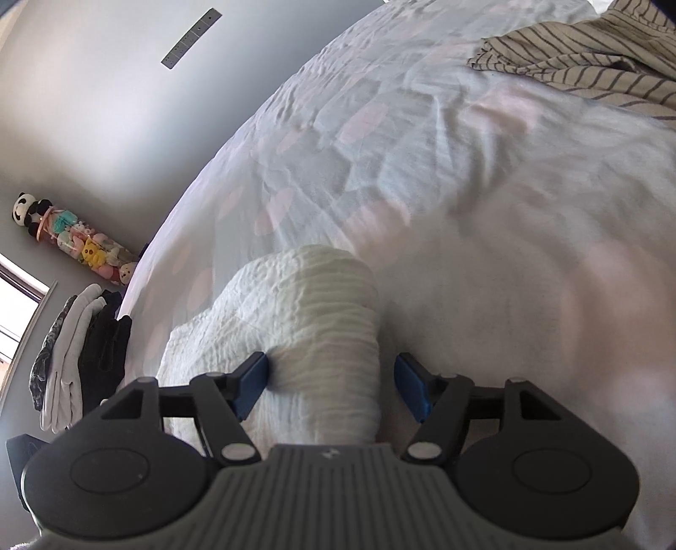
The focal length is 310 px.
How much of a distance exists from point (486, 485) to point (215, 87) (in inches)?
77.13

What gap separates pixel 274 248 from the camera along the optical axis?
0.311 m

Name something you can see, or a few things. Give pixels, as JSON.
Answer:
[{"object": "beige striped garment", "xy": [592, 64]}]

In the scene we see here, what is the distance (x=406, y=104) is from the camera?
0.923 ft

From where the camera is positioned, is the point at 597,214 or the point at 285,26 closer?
the point at 597,214

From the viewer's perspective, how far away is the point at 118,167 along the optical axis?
1569mm

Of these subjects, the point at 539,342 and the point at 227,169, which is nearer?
the point at 539,342

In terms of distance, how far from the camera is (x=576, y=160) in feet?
0.422

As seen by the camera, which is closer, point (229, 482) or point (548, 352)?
point (229, 482)

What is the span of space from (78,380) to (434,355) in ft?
2.151

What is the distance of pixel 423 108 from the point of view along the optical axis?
0.844 feet

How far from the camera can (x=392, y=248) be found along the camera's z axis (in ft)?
0.653

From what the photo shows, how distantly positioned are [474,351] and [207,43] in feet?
6.384

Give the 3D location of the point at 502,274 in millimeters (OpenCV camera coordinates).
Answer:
(81, -5, 136)

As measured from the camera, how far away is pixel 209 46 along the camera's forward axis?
4.268 ft

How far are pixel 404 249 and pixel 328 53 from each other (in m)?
0.841

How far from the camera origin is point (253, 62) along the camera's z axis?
56.19 inches

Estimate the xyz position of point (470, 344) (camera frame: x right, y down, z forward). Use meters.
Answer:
(0.062, 0.027, 0.133)
